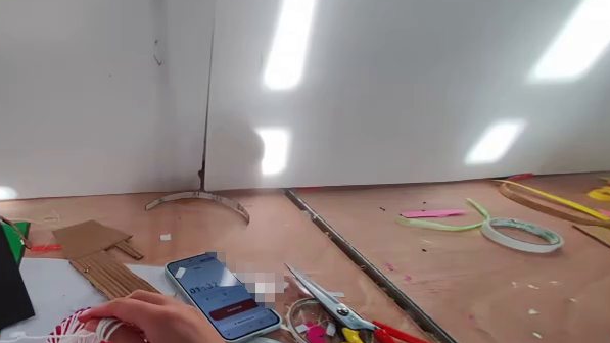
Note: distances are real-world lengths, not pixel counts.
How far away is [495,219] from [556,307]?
236 mm

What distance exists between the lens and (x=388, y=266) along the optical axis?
50.2cm

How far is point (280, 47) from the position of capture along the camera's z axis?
55.2cm

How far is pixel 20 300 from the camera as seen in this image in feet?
0.843

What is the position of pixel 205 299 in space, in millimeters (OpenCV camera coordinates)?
(-100, 188, 333)

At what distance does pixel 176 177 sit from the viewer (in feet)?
2.041

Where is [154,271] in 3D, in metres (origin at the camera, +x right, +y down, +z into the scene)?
(-0.178, 0.162, 0.364)

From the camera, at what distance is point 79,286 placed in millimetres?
304

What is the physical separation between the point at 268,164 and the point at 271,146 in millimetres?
41

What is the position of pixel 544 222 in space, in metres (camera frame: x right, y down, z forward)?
(0.381, 0.131, 0.749)

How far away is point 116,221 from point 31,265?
0.164 m

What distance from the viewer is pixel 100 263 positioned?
0.355 metres

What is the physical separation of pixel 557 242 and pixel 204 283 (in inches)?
22.10

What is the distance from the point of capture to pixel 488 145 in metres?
0.857

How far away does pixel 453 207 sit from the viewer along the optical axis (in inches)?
29.33

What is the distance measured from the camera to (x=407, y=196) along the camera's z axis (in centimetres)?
76.5
